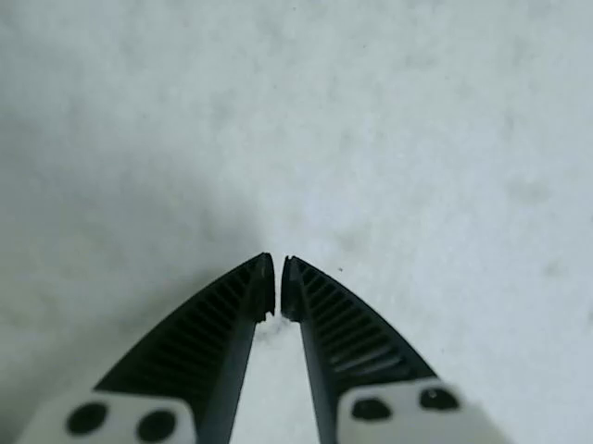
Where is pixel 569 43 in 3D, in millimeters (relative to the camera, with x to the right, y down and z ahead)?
(110, -75, 173)

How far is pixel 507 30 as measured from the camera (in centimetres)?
16.3

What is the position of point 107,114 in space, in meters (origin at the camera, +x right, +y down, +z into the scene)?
(-0.056, -0.031, 0.120)

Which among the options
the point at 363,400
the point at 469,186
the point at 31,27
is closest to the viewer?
the point at 363,400

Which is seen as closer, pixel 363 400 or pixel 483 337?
pixel 363 400

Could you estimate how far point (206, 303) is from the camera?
0.340 ft

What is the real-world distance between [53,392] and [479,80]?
0.577 ft

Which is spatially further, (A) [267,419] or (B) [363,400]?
(A) [267,419]

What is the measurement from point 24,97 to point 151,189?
4.0cm

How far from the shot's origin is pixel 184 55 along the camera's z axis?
0.414 feet

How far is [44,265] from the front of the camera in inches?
4.55

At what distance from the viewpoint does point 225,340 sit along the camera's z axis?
0.09 m

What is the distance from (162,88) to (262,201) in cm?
4.5

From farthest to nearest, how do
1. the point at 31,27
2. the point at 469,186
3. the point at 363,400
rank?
the point at 469,186, the point at 31,27, the point at 363,400

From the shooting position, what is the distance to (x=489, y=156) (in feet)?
0.53

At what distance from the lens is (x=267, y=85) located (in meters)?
0.13

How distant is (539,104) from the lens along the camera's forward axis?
0.17 meters

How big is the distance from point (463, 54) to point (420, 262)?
0.08 metres

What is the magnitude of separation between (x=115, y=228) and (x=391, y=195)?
0.298ft

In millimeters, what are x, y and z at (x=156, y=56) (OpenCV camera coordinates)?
(-43, -49, 123)

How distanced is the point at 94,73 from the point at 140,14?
22 mm

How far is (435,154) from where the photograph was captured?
15.4 centimetres

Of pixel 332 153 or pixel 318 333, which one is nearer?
pixel 318 333
